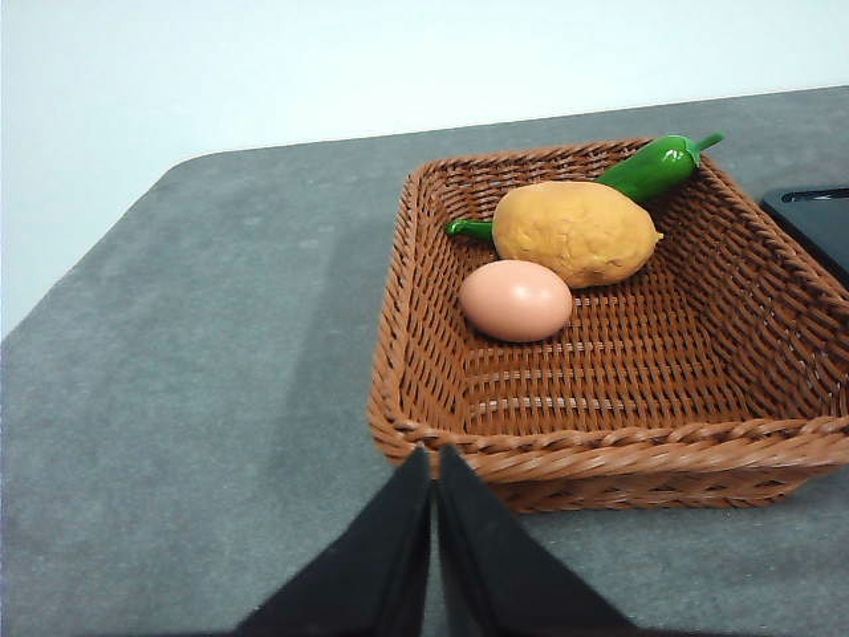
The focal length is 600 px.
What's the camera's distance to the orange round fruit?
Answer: 328 mm
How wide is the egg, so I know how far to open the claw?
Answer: 58 mm
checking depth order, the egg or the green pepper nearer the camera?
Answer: The egg
